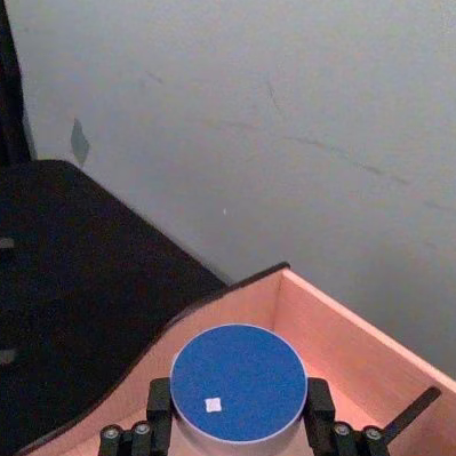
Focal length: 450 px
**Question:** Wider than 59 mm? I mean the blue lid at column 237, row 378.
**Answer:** no

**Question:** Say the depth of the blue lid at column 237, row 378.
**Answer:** Its depth is about 15.0 cm.

